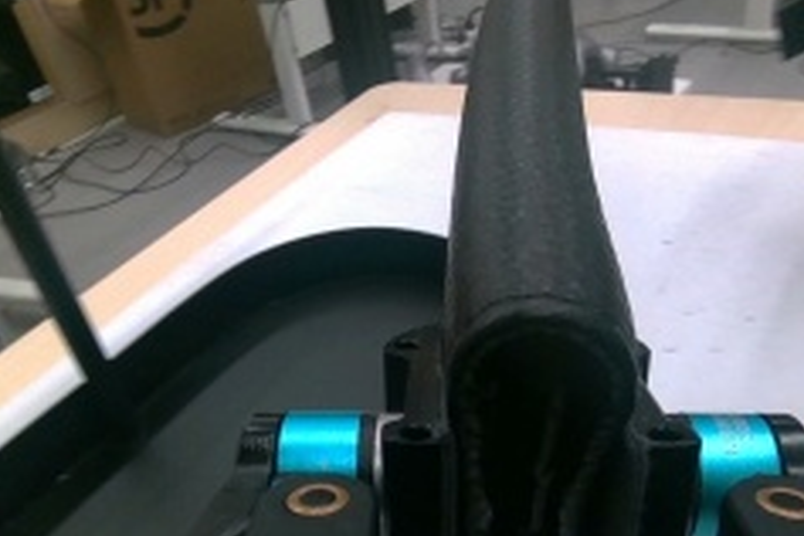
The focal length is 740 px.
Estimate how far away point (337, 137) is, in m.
0.594
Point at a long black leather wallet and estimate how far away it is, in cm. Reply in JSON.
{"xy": [534, 262], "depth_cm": 8.4}
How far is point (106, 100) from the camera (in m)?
2.458
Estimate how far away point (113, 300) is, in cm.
42.2
